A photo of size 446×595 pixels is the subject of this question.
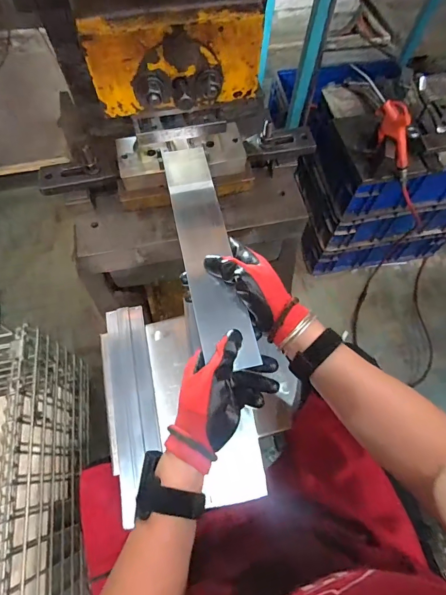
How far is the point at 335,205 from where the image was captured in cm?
100.8

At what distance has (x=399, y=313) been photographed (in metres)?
1.262

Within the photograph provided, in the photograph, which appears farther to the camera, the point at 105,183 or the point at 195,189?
the point at 105,183

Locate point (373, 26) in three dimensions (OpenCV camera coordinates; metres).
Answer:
(0.737, -1.325, 1.743)

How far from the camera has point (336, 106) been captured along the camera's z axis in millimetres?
901

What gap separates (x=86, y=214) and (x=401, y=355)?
3.509 ft

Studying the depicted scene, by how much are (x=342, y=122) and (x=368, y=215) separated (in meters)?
0.263

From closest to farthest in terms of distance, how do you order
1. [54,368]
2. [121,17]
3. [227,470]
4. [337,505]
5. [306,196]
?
[121,17]
[337,505]
[227,470]
[54,368]
[306,196]

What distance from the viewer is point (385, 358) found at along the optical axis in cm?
123.1

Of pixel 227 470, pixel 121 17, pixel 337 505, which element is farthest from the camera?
pixel 227 470

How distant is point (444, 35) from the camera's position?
1.631 metres

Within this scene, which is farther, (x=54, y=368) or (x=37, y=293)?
(x=37, y=293)

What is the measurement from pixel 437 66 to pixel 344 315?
1.192m

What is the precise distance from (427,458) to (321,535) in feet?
0.677

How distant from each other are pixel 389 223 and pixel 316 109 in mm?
390

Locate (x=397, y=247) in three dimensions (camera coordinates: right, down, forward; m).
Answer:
(0.579, -0.166, 1.221)

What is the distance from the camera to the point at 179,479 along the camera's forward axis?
36.0 cm

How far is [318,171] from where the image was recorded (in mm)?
1074

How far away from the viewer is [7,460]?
628 millimetres

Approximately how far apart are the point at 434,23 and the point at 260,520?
236.7 cm

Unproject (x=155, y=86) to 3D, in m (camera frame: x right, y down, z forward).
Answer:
(-0.066, -0.208, 0.356)

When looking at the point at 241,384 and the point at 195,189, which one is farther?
the point at 195,189

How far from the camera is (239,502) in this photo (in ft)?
1.784
